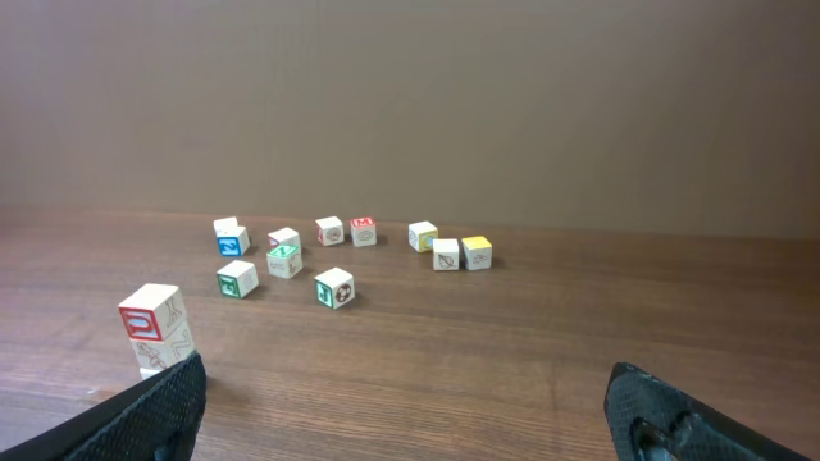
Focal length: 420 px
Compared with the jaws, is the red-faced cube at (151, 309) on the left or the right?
Left, judging by the image.

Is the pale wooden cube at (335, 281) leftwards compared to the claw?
Yes

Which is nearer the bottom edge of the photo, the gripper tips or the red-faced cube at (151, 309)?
The gripper tips are closer to the bottom edge than the red-faced cube at (151, 309).

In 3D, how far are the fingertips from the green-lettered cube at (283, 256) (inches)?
About 16.7 inches from the green-lettered cube at (283, 256).

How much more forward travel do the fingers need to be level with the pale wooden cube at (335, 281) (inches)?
The pale wooden cube at (335, 281) is 12.1 inches ahead.

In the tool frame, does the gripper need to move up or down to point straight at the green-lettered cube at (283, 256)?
In the tool frame, pointing straight at the green-lettered cube at (283, 256) requires the gripper to move down.

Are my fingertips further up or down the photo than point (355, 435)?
In the photo, the fingertips appear further up.

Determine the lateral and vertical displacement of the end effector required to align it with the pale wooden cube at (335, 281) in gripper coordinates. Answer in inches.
The sideways and vertical offset from the gripper's axis to the pale wooden cube at (335, 281) is 3.1 inches left and 6.4 inches down.

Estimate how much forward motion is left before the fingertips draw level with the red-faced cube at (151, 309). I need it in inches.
6.8 inches from the fingertips.

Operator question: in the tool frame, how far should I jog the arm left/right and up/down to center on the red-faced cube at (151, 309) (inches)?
To line the gripper up with the red-faced cube at (151, 309) in its own frame, it should move 7.2 inches left and 4.1 inches down.

